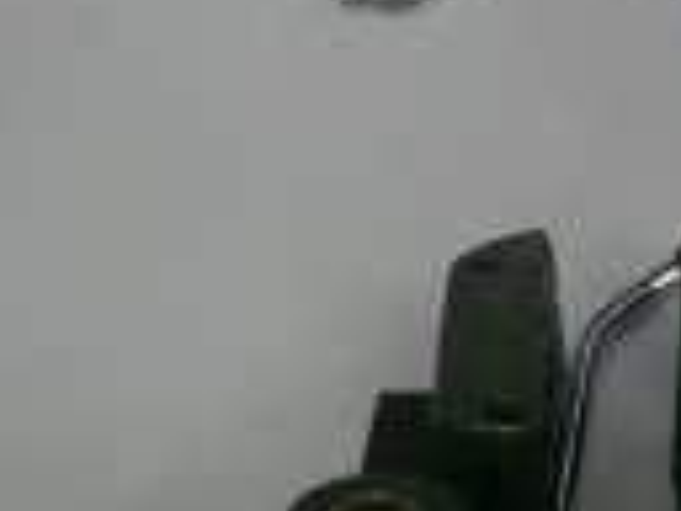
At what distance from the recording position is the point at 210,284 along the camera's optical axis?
12.2 centimetres

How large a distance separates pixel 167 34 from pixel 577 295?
56mm

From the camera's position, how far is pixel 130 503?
0.114 metres

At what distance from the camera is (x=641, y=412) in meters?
0.108

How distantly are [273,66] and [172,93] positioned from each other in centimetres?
1.2

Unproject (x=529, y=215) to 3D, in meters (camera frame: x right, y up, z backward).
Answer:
(0.020, 0.004, -0.119)

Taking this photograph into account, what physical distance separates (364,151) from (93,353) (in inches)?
1.36

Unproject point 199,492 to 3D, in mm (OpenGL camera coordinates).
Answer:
(-13, -23, -114)

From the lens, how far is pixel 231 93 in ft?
0.431

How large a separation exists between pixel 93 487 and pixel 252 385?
0.058 feet

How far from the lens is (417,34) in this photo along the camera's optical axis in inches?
5.14

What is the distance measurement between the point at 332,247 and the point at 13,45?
0.046m

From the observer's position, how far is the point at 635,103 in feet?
0.401

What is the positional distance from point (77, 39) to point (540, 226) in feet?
0.190

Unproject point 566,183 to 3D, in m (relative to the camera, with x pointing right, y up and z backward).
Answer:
(0.024, 0.008, -0.120)

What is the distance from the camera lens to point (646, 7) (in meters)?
0.127

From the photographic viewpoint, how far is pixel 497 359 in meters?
0.078

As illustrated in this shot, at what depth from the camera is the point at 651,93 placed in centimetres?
12.2
